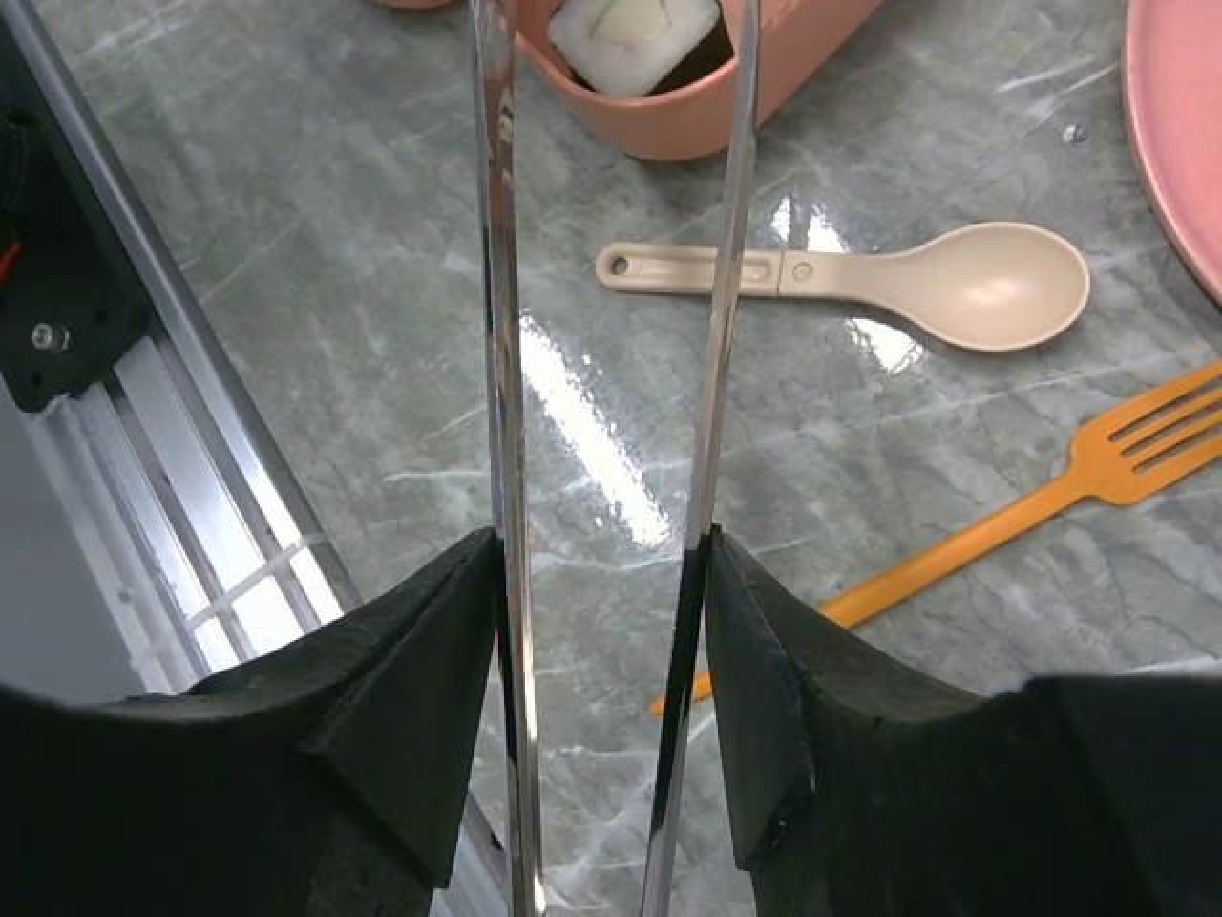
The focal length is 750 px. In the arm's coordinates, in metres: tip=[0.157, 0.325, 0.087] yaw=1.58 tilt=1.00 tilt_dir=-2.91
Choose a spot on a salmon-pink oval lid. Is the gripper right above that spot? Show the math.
Salmon-pink oval lid: pixel (1173, 46)
Going straight down, the gripper lands at: (690, 539)
Gap right in the picture: about 0.125 m
Gap up in the picture: about 0.123 m
Picture right, in the arm's axes = (cos(yaw), sin(yaw)) = (cos(1.58), sin(1.58)) = (-0.009, 1.000)
Picture up, in the arm's axes = (-sin(yaw), cos(yaw)) = (-1.000, -0.009)
Move = gap right * picture right + gap up * picture up = 0.125 * (-0.009, 1.000) + 0.123 * (-1.000, -0.009) = (-0.124, 0.124) m
Goal = tip + move = (0.157, 0.325) + (-0.124, 0.124) = (0.033, 0.449) m
Distance to move = sqrt((-0.124)^2 + 0.124^2) = 0.175 m
Lined up (within 0.02 m)? 0.175 >= 0.02, so no
